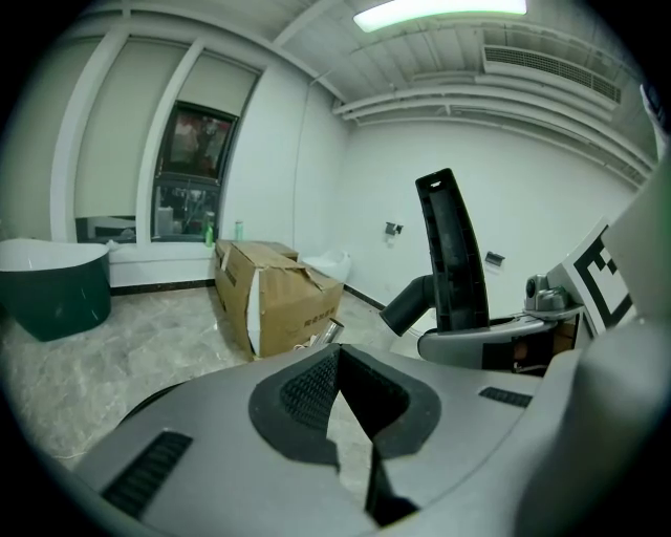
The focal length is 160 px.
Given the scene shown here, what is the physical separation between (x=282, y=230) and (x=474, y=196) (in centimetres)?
218.2

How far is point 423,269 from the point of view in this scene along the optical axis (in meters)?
1.633

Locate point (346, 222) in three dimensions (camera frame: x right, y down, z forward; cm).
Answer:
(11.6, -60.8, 219.7)

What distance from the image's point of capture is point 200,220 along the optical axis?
135.0 cm

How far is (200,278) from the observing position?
1368 mm

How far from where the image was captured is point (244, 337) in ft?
2.672

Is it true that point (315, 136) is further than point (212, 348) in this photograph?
Yes

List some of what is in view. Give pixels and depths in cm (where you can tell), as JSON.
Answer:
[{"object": "green tub", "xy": [52, 283]}, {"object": "nozzle", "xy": [452, 251], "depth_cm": 13.4}]

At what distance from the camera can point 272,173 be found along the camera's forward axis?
153.8cm

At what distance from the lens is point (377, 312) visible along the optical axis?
1918mm

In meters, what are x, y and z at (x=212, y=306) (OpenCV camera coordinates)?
(-1.159, 0.380, 1.208)

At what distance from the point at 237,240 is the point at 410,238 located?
5.919 feet

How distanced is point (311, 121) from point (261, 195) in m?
1.185

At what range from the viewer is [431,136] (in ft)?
4.545

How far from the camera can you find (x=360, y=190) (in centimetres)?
202.8

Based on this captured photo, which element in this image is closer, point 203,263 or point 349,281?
point 203,263

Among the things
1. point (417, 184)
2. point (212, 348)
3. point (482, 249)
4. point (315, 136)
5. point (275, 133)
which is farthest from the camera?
point (315, 136)

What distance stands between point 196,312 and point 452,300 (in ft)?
5.484
